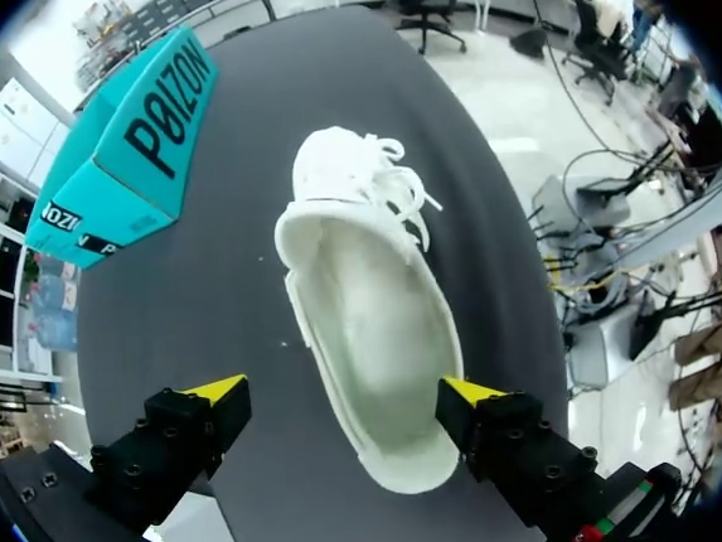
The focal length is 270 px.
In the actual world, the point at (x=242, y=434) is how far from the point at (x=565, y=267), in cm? 110.2
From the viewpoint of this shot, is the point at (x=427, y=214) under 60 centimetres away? yes
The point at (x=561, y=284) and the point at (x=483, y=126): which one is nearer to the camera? point at (x=561, y=284)
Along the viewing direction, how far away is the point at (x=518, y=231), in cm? 24.0
